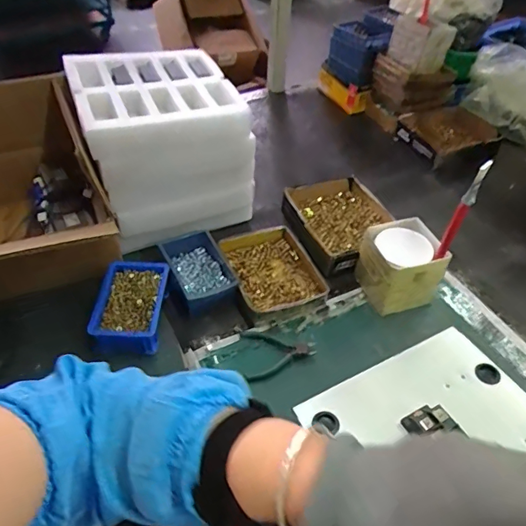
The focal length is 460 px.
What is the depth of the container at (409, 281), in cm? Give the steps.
Edge pixels: (402, 219), (402, 311)
Real size across the view ≈ 15.7 cm
Size in the image = 311 - 219 = 92 px
Depth = focal length * real size / size in the image = 460 * 15.7 / 92 = 78.5 cm
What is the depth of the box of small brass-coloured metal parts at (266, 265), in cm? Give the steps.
Edge pixels: (257, 231), (292, 308)
Real size across the view ≈ 14.9 cm
Size in the image = sqrt((292 - 257)^2 + (308 - 231)^2) = 85 px
Depth = focal length * real size / size in the image = 460 * 14.9 / 85 = 80.6 cm
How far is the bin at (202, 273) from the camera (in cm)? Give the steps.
Edge pixels: (164, 241), (204, 312)
Real size across the view ≈ 13.6 cm
Size in the image = sqrt((204 - 164)^2 + (312 - 241)^2) = 81 px
Depth = focal length * real size / size in the image = 460 * 13.6 / 81 = 77.2 cm
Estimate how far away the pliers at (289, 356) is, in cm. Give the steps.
Edge pixels: (239, 334), (315, 352)
Real size across the view ≈ 11.8 cm
Size in the image = sqrt((315 - 239)^2 + (352 - 334)^2) = 78 px
Depth = focal length * real size / size in the image = 460 * 11.8 / 78 = 69.6 cm
